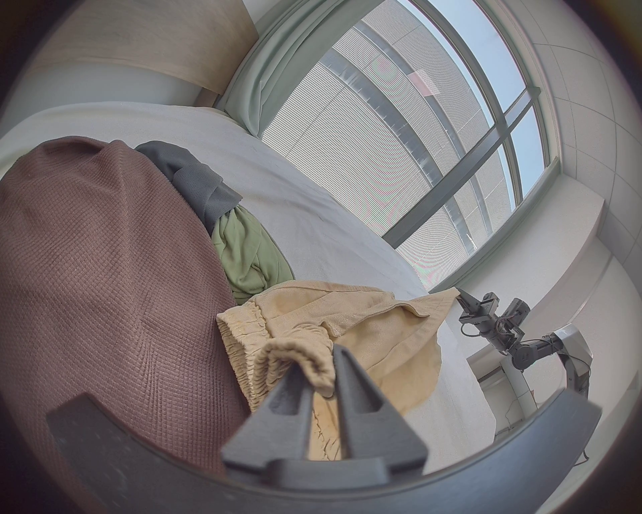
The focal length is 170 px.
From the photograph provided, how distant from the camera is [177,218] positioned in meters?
0.116

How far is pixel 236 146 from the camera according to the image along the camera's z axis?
1.460 feet

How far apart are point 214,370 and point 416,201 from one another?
164.6 centimetres

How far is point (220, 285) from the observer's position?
0.429 feet

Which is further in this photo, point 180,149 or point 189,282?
point 180,149

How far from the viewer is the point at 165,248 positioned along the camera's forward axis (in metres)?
0.097

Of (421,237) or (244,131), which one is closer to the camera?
(244,131)

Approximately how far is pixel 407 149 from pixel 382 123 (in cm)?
27.8

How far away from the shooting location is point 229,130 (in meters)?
0.520

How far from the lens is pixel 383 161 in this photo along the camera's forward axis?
110.0cm

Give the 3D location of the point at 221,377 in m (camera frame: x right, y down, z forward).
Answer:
(-0.064, 0.077, 0.088)

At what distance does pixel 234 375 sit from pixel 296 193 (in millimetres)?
508

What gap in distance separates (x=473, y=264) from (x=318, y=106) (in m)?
2.122

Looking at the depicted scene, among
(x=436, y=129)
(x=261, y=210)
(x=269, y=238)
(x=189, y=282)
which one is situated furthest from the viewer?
(x=436, y=129)

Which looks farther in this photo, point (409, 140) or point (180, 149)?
point (409, 140)

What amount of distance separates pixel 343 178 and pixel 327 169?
0.443 feet

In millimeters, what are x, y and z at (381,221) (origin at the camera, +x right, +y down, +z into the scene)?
(522, -312, 1430)

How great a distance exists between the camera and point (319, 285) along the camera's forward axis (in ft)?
0.732

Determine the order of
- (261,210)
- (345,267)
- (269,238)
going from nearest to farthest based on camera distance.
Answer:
(269,238), (261,210), (345,267)

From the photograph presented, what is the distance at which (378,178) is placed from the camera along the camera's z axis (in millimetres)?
1176

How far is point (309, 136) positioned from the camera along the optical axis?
3.059 ft

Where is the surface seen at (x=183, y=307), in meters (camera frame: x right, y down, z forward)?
(-0.089, 0.032, 0.092)

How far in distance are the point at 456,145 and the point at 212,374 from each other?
1834mm
